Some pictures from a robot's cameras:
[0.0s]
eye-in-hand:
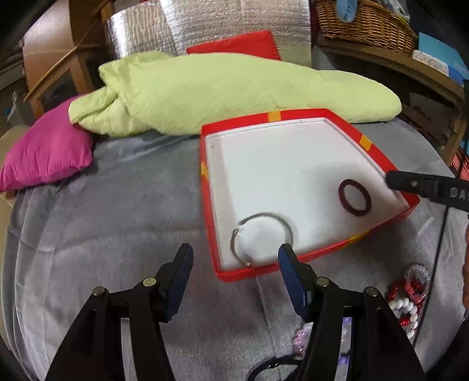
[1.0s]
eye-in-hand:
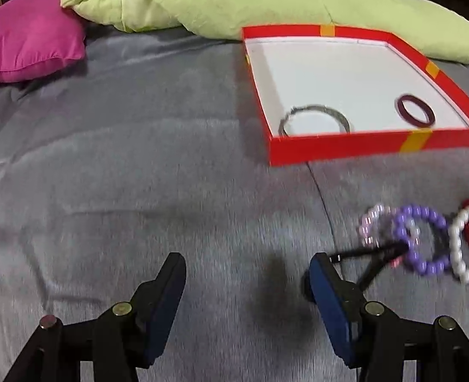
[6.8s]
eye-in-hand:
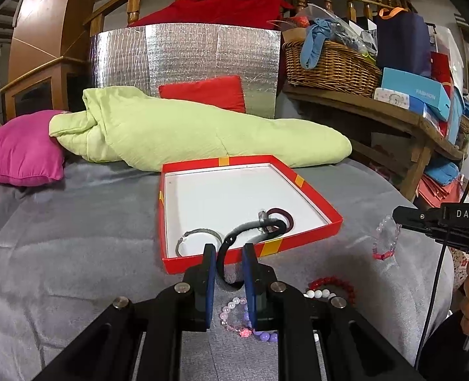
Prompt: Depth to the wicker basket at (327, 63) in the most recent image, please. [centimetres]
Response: It's roughly 62.4 cm from the lens.

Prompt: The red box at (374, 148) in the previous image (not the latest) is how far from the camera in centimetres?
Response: Its depth is about 19.6 cm.

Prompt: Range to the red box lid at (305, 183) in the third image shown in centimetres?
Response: I'd estimate 37.5 cm.

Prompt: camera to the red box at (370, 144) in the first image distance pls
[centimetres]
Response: Its depth is about 22.0 cm.

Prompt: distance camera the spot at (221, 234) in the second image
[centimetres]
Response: About 17.1 cm.

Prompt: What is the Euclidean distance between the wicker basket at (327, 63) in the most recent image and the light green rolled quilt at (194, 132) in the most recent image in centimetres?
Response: approx 63.6 cm

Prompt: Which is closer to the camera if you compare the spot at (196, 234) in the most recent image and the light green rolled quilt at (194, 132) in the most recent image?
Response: I'd say the spot at (196, 234) in the most recent image.

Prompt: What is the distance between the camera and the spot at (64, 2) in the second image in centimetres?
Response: Depth: 30.6 cm.

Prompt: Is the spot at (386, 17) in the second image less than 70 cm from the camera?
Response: yep

